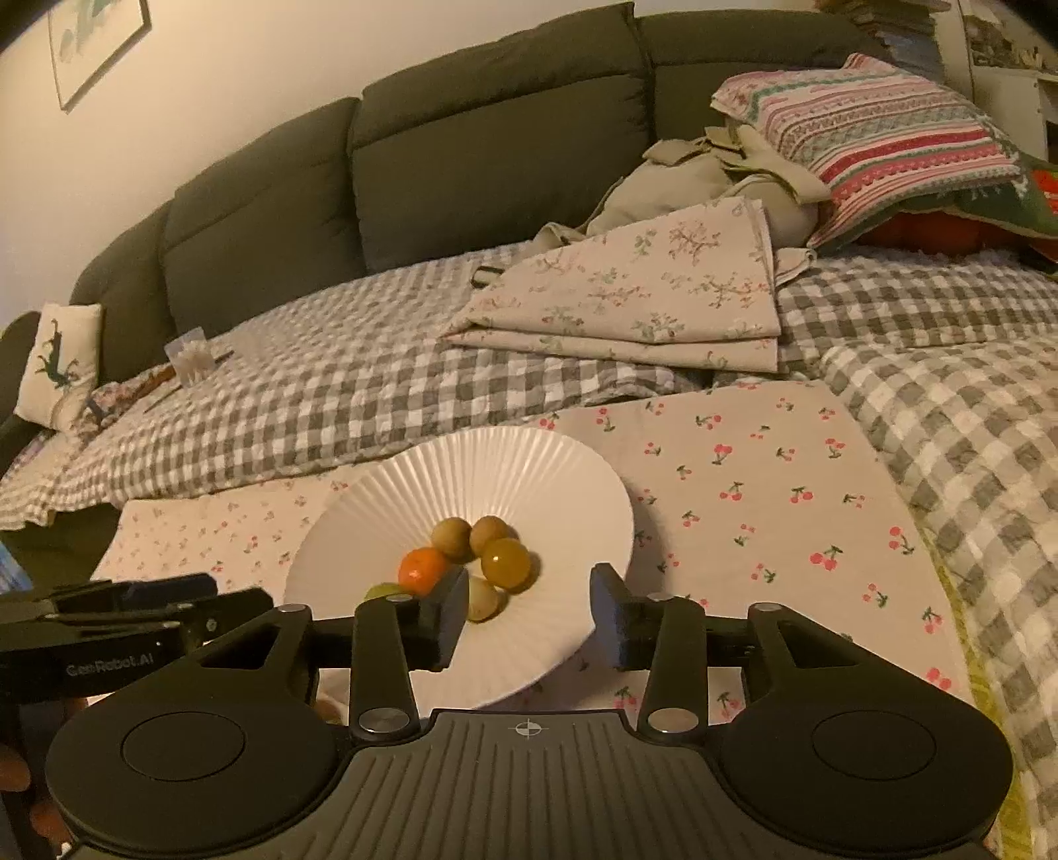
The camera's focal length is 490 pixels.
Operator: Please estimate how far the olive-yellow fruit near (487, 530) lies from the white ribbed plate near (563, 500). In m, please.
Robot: Roughly 0.050 m.
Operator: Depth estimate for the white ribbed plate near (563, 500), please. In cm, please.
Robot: 29.8 cm, roughly.
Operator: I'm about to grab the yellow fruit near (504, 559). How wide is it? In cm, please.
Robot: 2.8 cm wide.
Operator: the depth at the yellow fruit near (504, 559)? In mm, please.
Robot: That's 266 mm.
